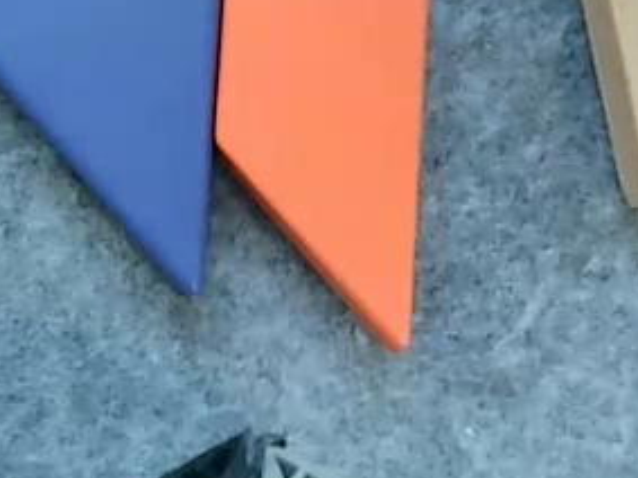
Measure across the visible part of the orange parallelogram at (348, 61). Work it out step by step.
Real size ≈ 2.5 cm
Endpoints: (218, 55), (428, 66)
Size in pixels = sqrt((428 - 218)^2 + (66 - 55)^2) = 210 px
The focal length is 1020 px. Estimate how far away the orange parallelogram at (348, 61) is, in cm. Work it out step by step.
Distance from the camera = focal length * real size / size in pixels = 1020 * 2.5 / 210 = 12.1 cm
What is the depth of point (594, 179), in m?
0.133
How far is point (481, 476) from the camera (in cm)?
13.1
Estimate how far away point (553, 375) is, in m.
0.132
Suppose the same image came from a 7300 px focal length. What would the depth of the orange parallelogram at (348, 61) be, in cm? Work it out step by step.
Distance from the camera = focal length * real size / size in pixels = 7300 * 2.5 / 210 = 86.9 cm
